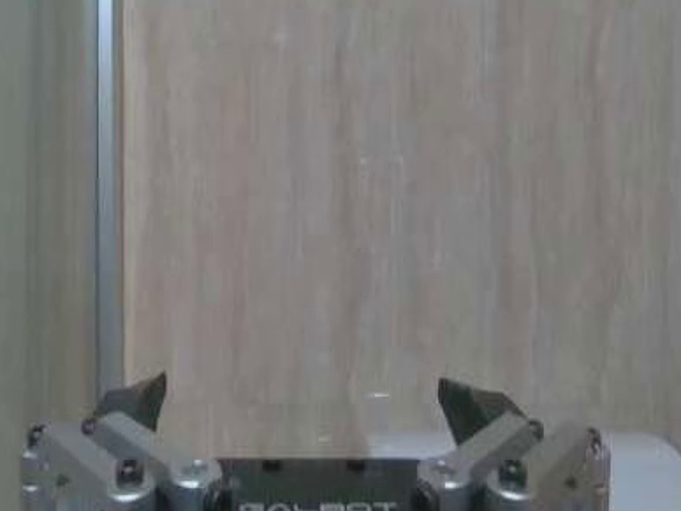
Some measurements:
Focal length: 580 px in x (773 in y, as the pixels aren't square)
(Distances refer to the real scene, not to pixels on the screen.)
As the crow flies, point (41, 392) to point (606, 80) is 89.3 centimetres.
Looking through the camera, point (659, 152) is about 92.7 centimetres away.
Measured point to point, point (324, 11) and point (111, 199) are 40.2 centimetres apart.
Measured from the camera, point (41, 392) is 68.3 centimetres away.
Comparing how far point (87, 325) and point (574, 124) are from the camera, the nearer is point (87, 325).
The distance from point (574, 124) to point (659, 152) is 13.2 centimetres.
